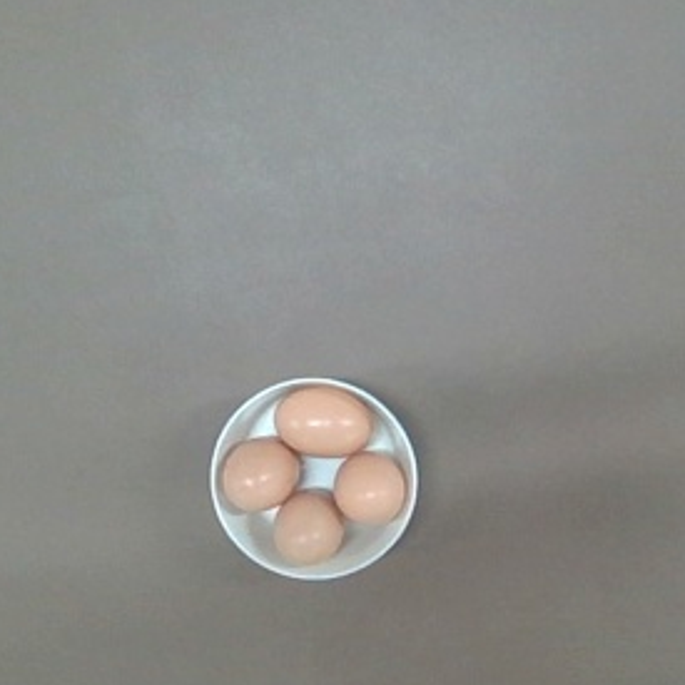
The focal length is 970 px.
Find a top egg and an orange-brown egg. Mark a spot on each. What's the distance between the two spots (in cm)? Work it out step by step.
Top egg: at (322, 419), depth ≈ 55.1 cm
Orange-brown egg: at (312, 531), depth ≈ 55.2 cm
Offset in the image plane ≈ 6.4 cm
Depth offset = 55.2 - 55.1 = 0.1 cm
Distance = sqrt(offset in the image plane^2 + depth offset^2) = sqrt(6.4^2 + 0.1^2) = 6.4 cm
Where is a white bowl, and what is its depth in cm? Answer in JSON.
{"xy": [250, 531], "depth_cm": 56.9}
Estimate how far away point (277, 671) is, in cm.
62.2
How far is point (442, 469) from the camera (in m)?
0.60
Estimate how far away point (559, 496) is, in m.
0.61
